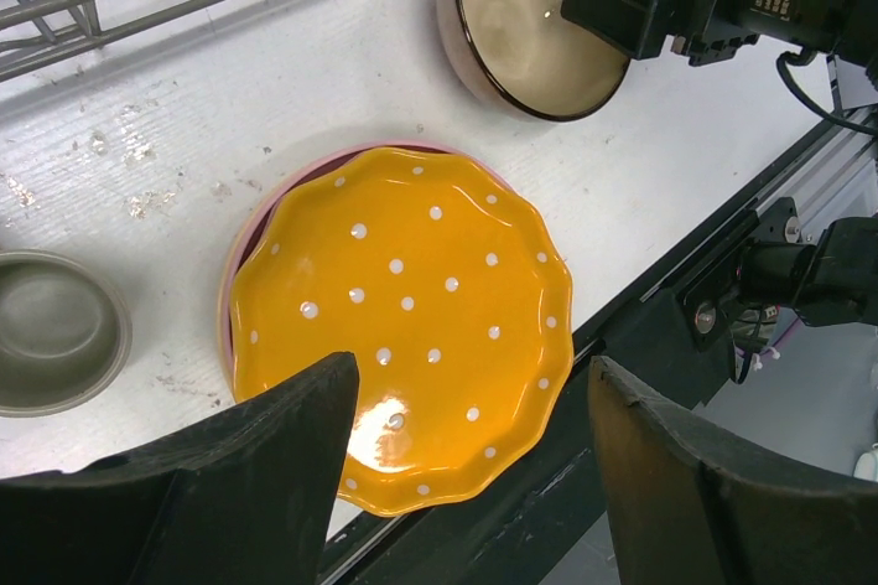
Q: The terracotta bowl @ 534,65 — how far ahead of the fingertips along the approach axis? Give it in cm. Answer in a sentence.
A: The along-axis distance from the fingertips to the terracotta bowl @ 534,65 works out to 27.9 centimeters.
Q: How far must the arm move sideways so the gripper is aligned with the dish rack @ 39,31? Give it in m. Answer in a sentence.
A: The lateral move that lines the hand up with the dish rack @ 39,31 is 0.196 meters to the left.
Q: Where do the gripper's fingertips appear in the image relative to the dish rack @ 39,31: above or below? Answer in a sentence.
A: In the image, the gripper's fingertips are below the dish rack @ 39,31.
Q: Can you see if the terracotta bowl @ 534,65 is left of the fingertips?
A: no
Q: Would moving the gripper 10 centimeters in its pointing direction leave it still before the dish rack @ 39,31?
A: yes
